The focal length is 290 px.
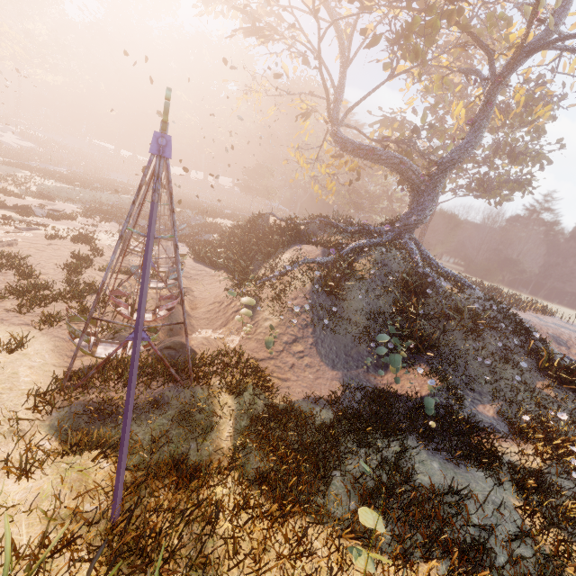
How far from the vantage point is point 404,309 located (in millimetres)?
13391

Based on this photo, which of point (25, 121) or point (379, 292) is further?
point (25, 121)

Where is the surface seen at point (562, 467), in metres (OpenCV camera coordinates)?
(7.67, 5.03, 8.06)

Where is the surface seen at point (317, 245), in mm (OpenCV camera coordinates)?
(1792, -2619, 17641)

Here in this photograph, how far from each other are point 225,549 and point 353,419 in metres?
5.18

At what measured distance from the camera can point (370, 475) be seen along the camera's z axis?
281 inches

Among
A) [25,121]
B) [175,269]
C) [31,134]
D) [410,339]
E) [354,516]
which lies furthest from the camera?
[25,121]

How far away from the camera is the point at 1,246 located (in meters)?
13.9

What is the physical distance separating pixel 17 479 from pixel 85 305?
651 centimetres

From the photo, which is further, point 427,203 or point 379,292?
point 427,203

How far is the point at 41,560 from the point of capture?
3.19 m

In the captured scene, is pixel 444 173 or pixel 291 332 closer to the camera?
pixel 291 332

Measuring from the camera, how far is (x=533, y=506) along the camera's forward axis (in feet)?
21.5

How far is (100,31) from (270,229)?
66.7 meters

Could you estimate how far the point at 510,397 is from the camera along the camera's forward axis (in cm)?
1111

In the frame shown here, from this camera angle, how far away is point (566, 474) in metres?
8.23

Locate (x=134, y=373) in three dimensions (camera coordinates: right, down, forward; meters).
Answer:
(-2.72, 1.51, 5.11)

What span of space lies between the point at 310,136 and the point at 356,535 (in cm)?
7177

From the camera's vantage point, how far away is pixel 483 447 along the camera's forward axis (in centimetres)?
873

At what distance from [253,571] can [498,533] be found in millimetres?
5490

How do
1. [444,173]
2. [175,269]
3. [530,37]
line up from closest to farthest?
[175,269], [444,173], [530,37]

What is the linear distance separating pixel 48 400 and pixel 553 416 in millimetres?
15772

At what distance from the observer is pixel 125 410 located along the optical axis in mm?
4957
